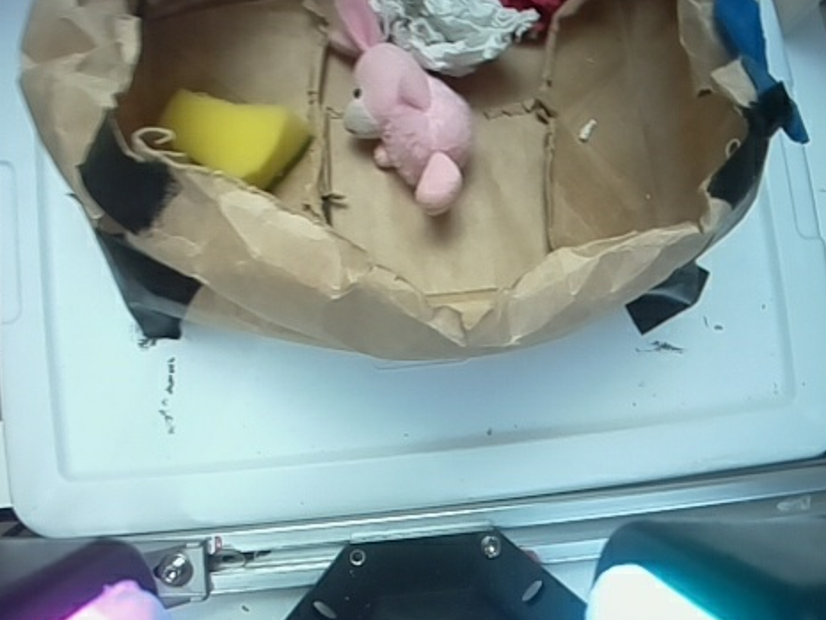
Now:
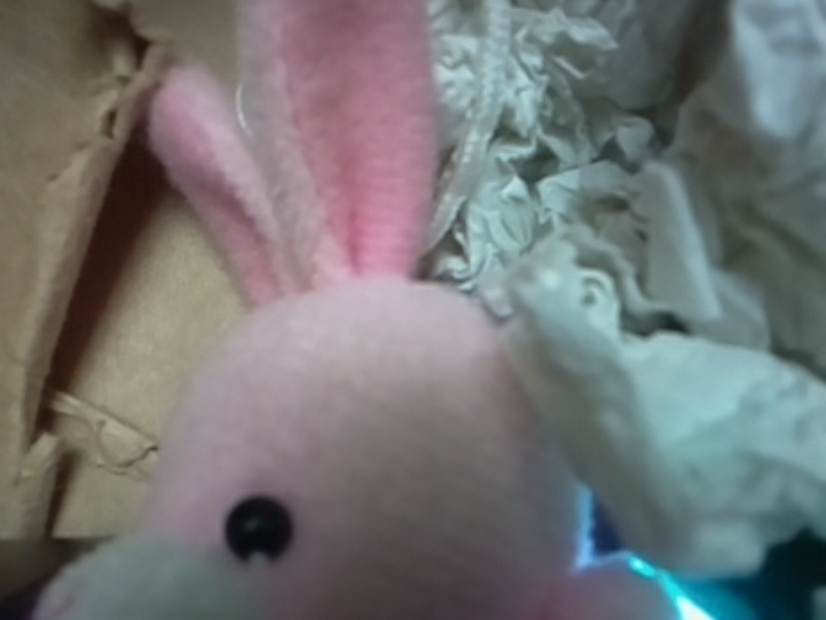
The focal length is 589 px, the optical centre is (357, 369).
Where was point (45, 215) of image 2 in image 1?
[301, 71]
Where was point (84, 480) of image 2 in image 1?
[330, 119]
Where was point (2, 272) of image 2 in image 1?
[296, 85]
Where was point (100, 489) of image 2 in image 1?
[334, 120]
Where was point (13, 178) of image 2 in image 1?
[290, 66]
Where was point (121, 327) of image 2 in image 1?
[327, 87]
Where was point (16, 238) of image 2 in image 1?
[297, 77]
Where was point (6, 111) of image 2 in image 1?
[282, 52]
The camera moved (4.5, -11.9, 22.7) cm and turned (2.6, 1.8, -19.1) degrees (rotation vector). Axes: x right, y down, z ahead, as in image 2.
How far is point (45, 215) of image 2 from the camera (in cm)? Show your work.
Same point in image 1: (301, 71)
Lens distortion: too large to triangulate
Depth ~ 6.2 cm
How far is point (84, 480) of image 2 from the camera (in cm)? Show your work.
Same point in image 1: (330, 119)
Lens distortion: small
Without the rotation = (330, 119) rotated by (-2.6, -1.8, 19.1) degrees = (390, 151)
Disparity in y = 151 - 480 = -329 px
Pixels from centre = 151 - 369 = -218 px
Depth = (focal length * move down - pixels from centre * move ahead) / disparity = (589 * (-11.9) - (-218) * 22.7) / (-329) = (-7009.1 - (-4948.6)) / (-329) = -2060.5 / (-329) = 6.3 cm
